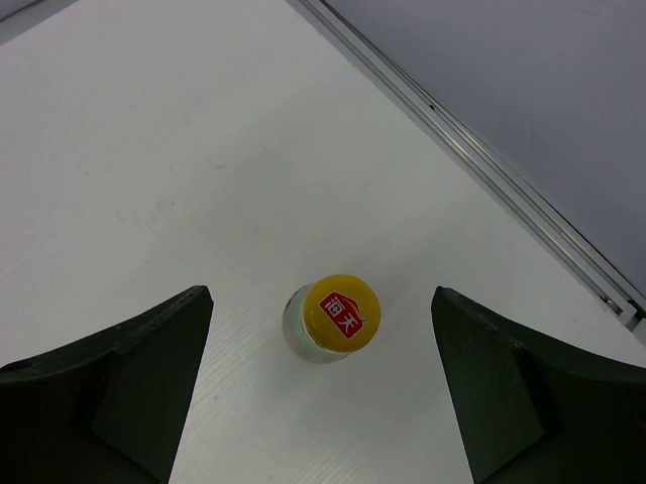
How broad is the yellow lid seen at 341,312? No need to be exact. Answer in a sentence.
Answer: A grasp on the yellow lid seen at 341,312 requires a jaw opening of about 32 millimeters.
